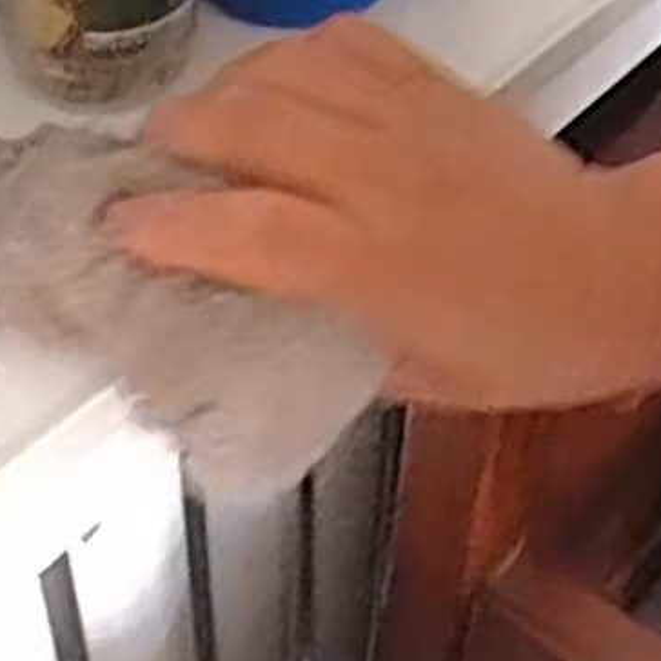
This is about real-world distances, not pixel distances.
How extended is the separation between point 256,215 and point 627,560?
1.897 ft

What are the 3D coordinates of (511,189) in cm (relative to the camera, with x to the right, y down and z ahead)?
(4.6, -3.6, 35.9)

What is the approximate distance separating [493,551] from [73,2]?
0.294 m

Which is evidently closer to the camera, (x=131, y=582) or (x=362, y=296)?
(x=362, y=296)

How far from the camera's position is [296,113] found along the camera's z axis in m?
0.336

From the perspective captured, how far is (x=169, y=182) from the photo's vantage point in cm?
34.0

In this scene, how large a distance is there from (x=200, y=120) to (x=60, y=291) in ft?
0.173

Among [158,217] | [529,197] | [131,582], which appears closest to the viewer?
[158,217]

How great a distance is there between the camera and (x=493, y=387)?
0.366 metres

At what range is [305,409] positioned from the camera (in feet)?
1.124

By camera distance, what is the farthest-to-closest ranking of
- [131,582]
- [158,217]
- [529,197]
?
[131,582] → [529,197] → [158,217]

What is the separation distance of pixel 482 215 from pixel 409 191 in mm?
21

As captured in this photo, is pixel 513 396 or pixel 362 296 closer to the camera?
pixel 362 296

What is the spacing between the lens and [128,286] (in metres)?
0.326

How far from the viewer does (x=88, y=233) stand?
1.076ft

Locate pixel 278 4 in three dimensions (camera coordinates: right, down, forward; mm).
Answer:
(-15, -99, 417)

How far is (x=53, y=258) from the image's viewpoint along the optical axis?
0.325 m

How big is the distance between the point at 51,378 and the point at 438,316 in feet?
0.310

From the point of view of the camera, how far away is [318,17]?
1.386 feet

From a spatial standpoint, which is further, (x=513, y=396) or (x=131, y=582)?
(x=131, y=582)

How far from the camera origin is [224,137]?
33.1 centimetres

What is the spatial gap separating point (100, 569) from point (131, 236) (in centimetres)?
28.2

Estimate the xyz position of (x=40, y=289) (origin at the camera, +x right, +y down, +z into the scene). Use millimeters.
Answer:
(-68, -10, 328)
